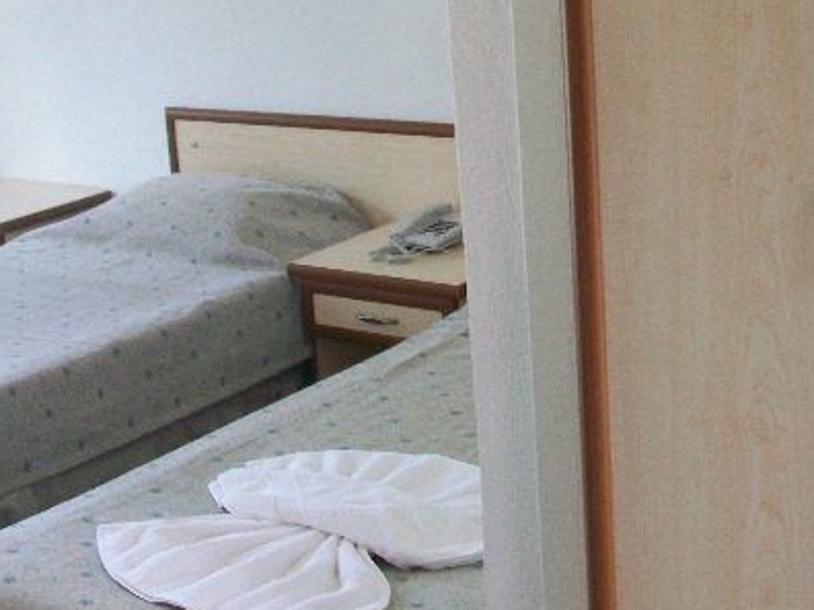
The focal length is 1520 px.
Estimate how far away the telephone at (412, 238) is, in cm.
368.9
